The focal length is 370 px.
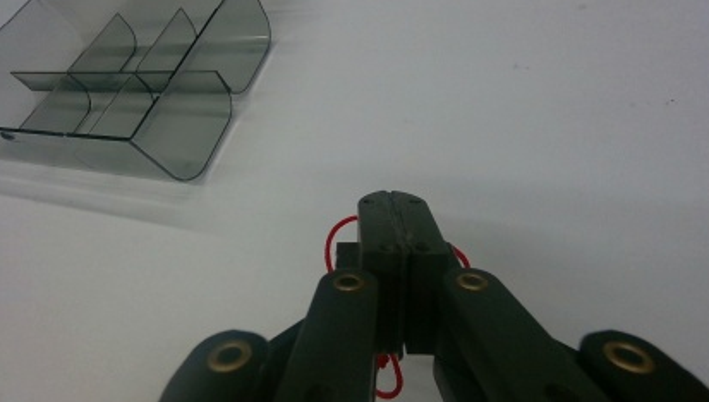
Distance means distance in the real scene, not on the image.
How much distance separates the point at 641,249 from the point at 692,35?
0.11 meters

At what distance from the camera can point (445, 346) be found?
7.2 centimetres

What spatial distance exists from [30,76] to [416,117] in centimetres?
26.6

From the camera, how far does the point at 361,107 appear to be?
194 millimetres

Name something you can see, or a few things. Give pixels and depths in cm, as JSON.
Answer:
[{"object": "box", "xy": [139, 83], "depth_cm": 22.2}]

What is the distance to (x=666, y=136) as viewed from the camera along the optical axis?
14.5 centimetres

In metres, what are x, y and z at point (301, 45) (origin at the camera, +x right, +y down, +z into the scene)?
(-0.033, -0.097, 0.233)

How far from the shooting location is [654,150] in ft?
0.47

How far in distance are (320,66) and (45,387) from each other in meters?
0.20

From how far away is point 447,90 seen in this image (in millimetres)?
185

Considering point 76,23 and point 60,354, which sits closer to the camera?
point 60,354

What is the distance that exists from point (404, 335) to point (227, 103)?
0.17 metres

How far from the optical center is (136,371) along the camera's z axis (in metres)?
0.15

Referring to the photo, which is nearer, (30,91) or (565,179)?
(565,179)

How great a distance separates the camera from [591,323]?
12.0 centimetres

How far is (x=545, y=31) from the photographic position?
187mm

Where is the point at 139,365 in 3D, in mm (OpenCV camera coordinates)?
(-89, 68, 154)

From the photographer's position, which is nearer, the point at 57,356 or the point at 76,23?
the point at 57,356
